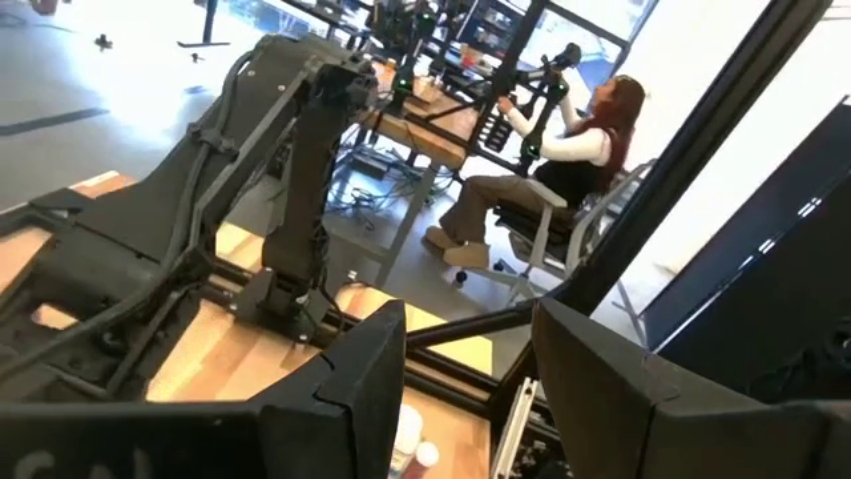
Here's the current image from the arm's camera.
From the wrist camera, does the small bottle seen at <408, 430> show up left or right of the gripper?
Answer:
left
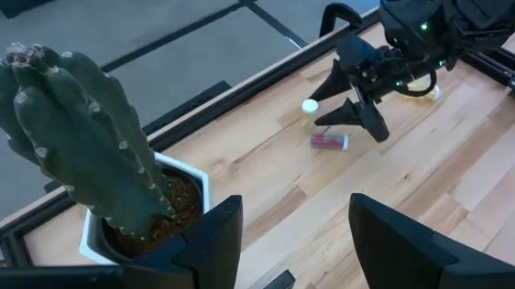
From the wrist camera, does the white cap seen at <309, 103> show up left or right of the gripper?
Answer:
right
